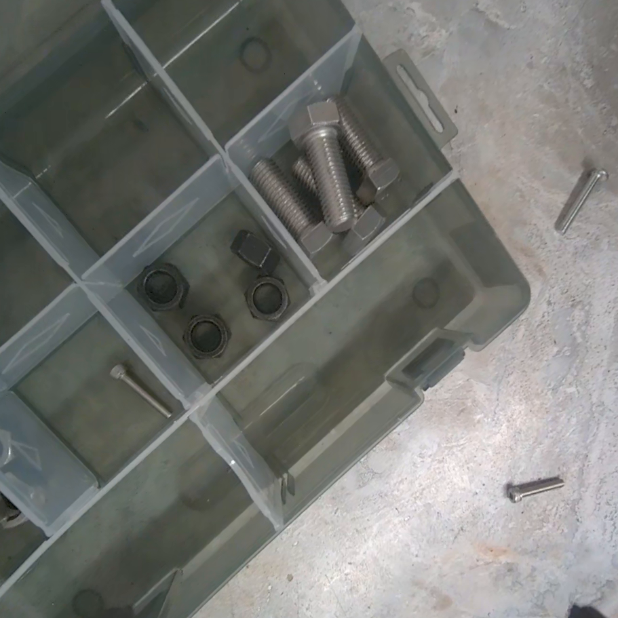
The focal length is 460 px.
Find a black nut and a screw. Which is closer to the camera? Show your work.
Black nut: pixel (162, 285), depth ~ 23.0 cm
Screw: pixel (315, 124), depth ~ 20.3 cm
Compare the depths: 20.3 < 23.0
Answer: screw
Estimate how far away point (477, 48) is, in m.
0.245
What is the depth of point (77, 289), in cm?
17.7
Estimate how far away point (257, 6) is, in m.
0.224
